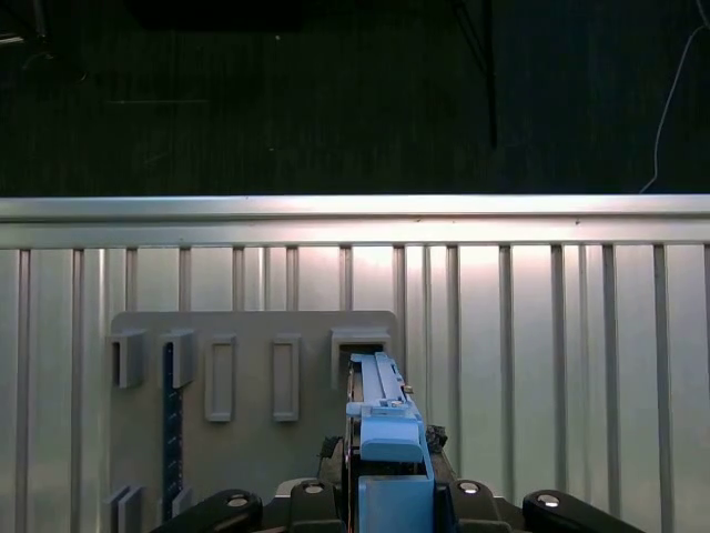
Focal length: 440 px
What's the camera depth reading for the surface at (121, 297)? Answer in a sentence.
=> I'd say 320 mm.
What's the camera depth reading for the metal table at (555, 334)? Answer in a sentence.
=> I'd say 328 mm.
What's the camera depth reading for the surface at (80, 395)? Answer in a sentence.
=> I'd say 317 mm.
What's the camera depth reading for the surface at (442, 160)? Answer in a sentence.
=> I'd say 1146 mm.
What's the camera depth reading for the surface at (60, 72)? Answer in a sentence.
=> I'd say 1125 mm.
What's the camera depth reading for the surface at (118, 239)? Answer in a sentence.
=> I'd say 321 mm.
